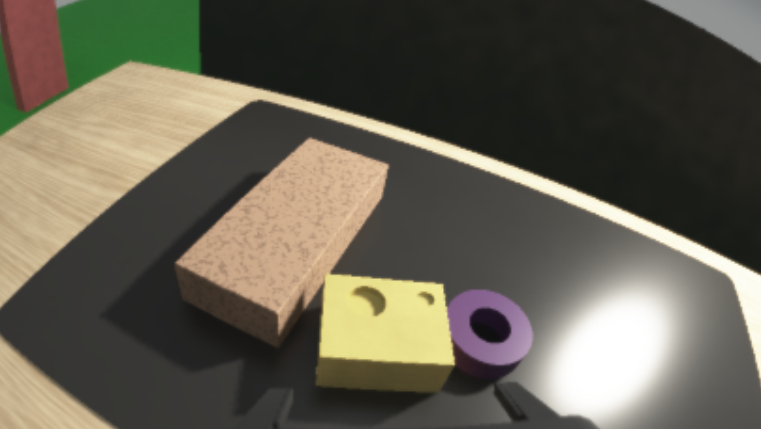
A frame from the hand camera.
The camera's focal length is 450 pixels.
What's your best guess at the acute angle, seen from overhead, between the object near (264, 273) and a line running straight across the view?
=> About 69°
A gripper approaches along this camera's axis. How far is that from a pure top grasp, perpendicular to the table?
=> About 51°
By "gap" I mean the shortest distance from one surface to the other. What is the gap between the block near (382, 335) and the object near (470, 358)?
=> About 0.5 centimetres
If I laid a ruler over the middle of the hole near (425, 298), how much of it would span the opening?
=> About 1.2 centimetres
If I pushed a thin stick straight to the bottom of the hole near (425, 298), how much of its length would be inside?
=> About 0.3 centimetres
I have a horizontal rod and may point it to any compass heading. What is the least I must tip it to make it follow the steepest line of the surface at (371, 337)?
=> About 0°
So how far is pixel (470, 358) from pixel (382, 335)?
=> About 6.6 centimetres
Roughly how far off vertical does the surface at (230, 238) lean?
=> About 90°
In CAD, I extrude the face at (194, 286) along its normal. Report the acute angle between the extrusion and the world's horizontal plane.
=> About 0°
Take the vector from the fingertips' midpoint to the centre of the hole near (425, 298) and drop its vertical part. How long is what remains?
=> About 11.5 centimetres
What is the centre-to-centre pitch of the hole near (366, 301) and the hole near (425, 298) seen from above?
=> About 4.0 centimetres
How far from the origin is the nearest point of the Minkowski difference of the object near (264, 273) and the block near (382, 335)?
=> About 0.9 centimetres
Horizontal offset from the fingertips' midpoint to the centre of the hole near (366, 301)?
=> About 10.2 centimetres
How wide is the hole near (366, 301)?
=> About 2.5 centimetres
